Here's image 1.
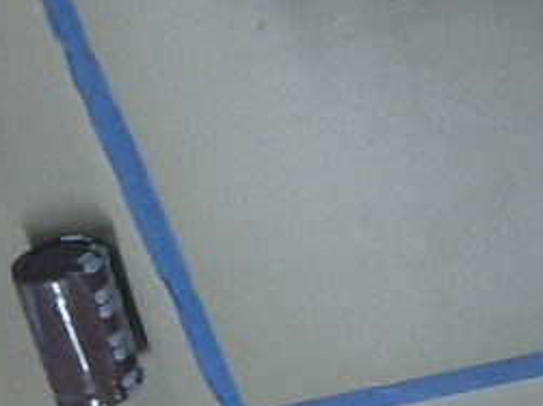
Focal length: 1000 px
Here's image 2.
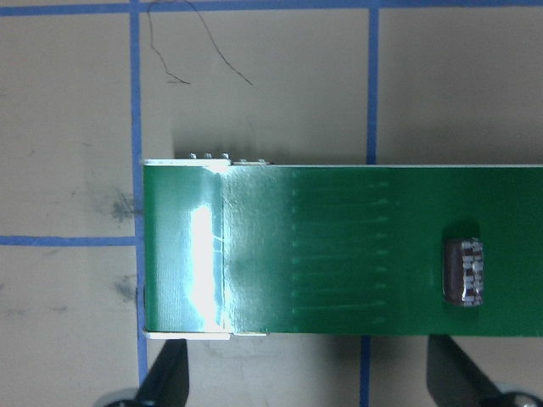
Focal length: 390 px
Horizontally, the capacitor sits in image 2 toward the right.
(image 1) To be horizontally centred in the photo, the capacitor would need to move right.
